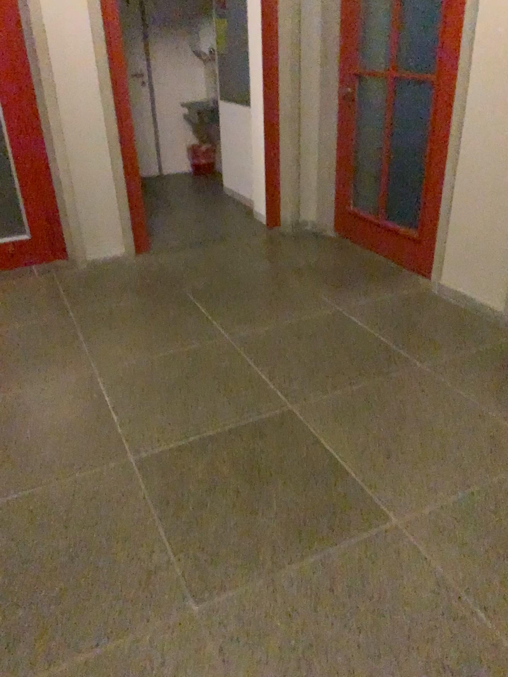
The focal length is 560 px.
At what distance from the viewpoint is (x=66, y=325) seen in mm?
3064

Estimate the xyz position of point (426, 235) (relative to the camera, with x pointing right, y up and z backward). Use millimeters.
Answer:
(1009, 559, -3287)

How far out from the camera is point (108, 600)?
1563mm

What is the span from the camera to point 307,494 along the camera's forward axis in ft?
6.19

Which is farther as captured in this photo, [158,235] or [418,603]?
[158,235]

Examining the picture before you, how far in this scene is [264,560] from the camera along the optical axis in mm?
1655

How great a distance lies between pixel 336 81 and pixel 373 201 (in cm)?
89

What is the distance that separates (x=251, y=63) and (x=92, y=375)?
271cm

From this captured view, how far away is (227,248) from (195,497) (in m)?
2.40

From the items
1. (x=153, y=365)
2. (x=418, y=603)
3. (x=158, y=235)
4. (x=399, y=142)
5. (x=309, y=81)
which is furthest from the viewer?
(x=158, y=235)

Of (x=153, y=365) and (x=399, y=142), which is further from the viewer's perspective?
(x=399, y=142)

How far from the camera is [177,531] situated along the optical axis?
1.77m

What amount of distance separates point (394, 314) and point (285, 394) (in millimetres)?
916

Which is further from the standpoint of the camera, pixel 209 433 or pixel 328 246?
pixel 328 246

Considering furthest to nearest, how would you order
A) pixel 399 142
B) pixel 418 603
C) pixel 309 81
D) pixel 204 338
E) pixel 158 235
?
1. pixel 158 235
2. pixel 309 81
3. pixel 399 142
4. pixel 204 338
5. pixel 418 603

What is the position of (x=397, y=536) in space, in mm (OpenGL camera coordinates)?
(438, -627, -1716)

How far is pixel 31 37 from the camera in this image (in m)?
3.19

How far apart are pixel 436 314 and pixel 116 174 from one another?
7.25 feet

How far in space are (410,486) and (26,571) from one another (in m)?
1.24

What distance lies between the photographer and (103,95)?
3.44 meters

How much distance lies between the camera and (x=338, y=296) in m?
3.23

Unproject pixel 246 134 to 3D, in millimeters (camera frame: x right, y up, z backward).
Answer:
(-55, 1574, -4520)

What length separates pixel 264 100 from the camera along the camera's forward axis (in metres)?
4.05
